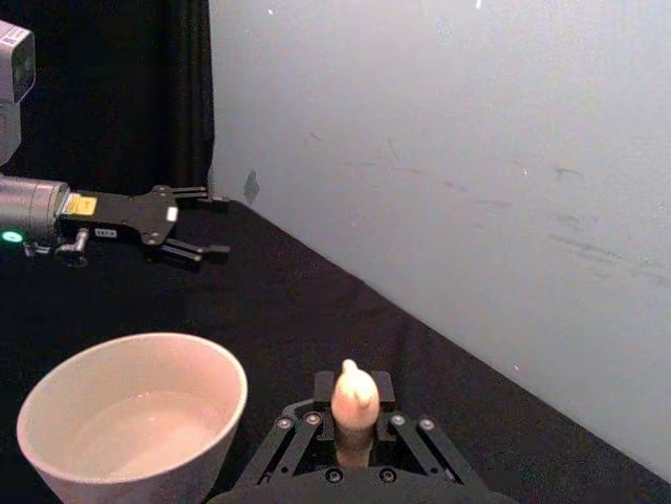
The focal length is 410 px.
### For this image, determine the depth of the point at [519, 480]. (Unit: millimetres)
Around 324 millimetres.

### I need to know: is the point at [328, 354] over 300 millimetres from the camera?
yes

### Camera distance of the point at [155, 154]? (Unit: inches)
Looks like 37.7 inches.

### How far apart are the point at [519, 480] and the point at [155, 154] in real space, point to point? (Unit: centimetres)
Roughly 93.9 centimetres in a straight line.

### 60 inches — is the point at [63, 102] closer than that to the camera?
yes

